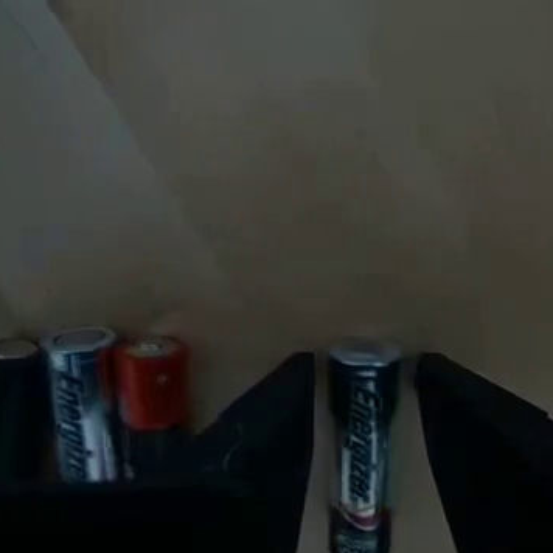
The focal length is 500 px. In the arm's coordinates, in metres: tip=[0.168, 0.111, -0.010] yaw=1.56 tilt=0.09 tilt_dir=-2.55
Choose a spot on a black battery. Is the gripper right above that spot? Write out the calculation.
Black battery: pixel (11, 401)
Where the gripper would land: (369, 367)
Error right in the image ≈ -0.071 m
Error up in the image ≈ -0.003 m
Image right, in the arm's axes = (cos(yaw), sin(yaw)) = (cos(1.56), sin(1.56)) = (0.011, 1.000)
Image up, in the arm's axes = (-sin(yaw), cos(yaw)) = (-1.000, 0.011)
Move = error right × image right + error up × image up = -0.071 × (0.011, 1.000) + (-0.003) × (-1.000, 0.011) = (0.002, -0.071) m
Goal = tip + move = (0.168, 0.111) + (0.002, -0.071) = (0.170, 0.040) m
Length of the move = √(0.002² + (-0.071)²) = 0.071 m
Lined up (within 0.02 m)? 0.071 ≥ 0.02, so no
